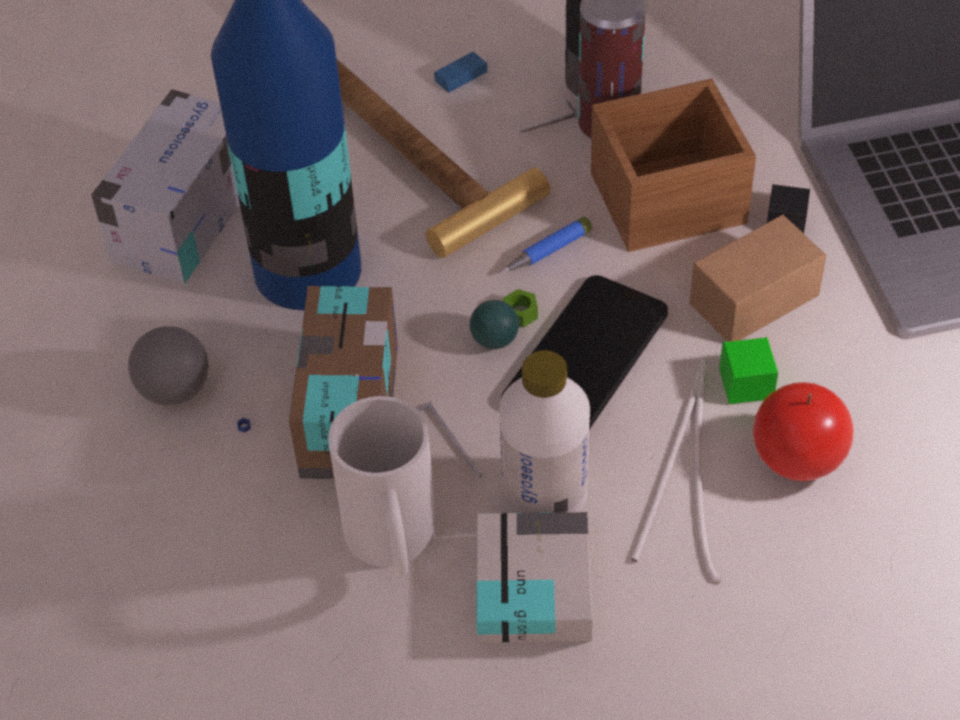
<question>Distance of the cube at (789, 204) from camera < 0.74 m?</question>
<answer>No</answer>
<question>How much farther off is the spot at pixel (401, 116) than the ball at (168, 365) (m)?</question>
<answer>0.20</answer>
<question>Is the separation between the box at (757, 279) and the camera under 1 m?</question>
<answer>No</answer>
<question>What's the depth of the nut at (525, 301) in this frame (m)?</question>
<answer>1.37</answer>
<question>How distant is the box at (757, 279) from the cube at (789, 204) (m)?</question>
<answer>0.10</answer>
